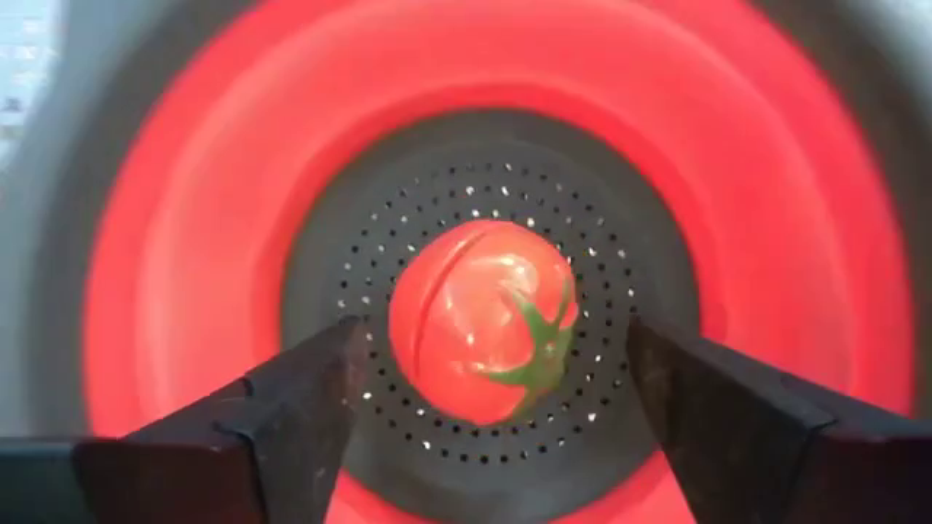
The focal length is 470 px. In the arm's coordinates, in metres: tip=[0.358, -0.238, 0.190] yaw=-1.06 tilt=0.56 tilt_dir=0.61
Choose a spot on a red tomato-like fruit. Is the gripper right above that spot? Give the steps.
Red tomato-like fruit: pixel (506, 275)
Where the gripper would land: (505, 344)
Error right in the picture ≈ 0.001 m
Error up in the picture ≈ 0.020 m
Picture right, in the arm's axes = (cos(yaw), sin(yaw)) = (cos(-1.06), sin(-1.06)) = (0.489, -0.872)
Picture up, in the arm's axes = (-sin(yaw), cos(yaw)) = (0.872, 0.489)
Move = error right × picture right + error up × picture up = 0.001 × (0.489, -0.872) + 0.020 × (0.872, 0.489) = (0.018, 0.009) m
Target = tip + move = (0.358, -0.238) + (0.018, 0.009) = (0.376, -0.229) m
Distance to move = √(0.018² + 0.009²) = 0.02012 m
Lined up (within 0.02 m)? 0.02012 ≥ 0.02, so no
